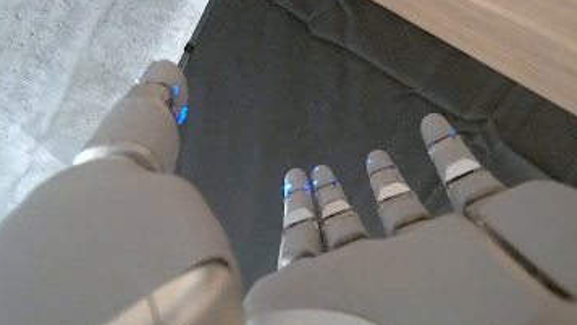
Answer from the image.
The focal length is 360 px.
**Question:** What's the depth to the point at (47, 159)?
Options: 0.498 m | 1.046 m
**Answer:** 1.046 m

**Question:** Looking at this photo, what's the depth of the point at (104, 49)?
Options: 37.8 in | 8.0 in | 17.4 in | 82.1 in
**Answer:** 37.8 in

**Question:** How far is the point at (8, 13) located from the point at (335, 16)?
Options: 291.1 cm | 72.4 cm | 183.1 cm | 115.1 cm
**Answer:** 72.4 cm

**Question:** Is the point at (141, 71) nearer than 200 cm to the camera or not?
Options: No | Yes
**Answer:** Yes

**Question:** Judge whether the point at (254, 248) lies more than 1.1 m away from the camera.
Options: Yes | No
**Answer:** No

